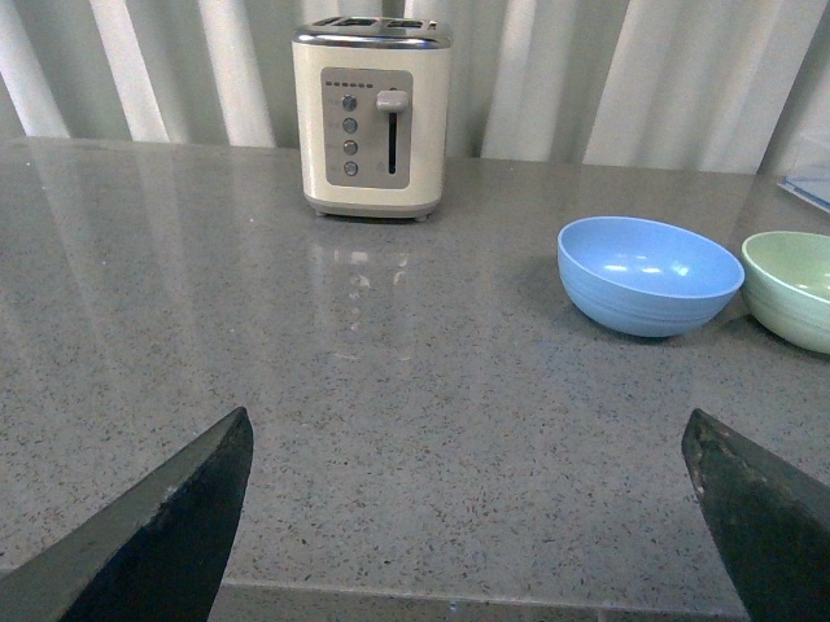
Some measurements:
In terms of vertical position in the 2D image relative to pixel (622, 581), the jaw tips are further up.
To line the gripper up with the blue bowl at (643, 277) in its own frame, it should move 19 cm to the right and 12 cm down.
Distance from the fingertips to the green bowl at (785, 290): 36 cm.
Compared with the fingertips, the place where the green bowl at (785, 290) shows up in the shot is higher.
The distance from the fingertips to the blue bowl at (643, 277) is 39 cm.
